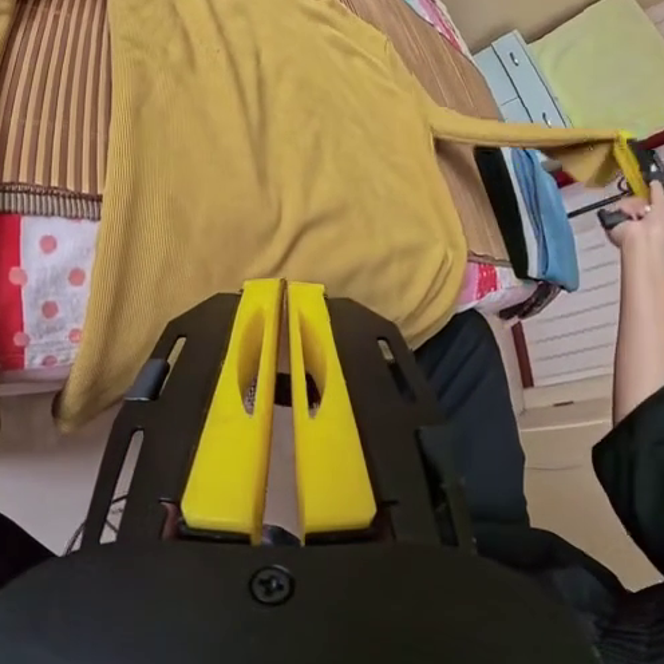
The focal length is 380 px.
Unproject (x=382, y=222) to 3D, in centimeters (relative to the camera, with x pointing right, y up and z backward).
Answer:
(5.6, 11.7, -39.8)

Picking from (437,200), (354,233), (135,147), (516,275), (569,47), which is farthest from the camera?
(569,47)

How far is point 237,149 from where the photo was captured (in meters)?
0.27

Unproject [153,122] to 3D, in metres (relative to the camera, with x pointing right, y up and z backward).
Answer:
(-0.117, 0.138, -0.207)

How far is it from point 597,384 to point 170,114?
11.149 feet

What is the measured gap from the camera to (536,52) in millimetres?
2029

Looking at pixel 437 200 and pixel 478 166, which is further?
pixel 478 166

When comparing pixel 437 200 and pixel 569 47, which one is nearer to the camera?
pixel 437 200

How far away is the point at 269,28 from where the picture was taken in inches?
13.27

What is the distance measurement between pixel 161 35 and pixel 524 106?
2.66m

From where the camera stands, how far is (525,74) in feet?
6.58

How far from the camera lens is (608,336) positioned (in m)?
2.60

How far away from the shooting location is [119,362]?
200 millimetres

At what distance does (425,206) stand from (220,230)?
0.33m

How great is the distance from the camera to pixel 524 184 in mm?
834

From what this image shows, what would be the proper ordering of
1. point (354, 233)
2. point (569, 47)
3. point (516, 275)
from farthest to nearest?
point (569, 47) > point (516, 275) > point (354, 233)

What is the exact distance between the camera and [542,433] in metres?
2.21

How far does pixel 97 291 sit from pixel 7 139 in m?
0.10

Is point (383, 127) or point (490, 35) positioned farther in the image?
point (490, 35)

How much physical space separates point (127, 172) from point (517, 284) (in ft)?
2.80

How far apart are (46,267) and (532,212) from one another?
950 millimetres

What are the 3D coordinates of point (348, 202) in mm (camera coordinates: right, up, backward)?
(18, 126, -359)

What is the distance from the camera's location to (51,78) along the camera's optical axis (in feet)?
0.53
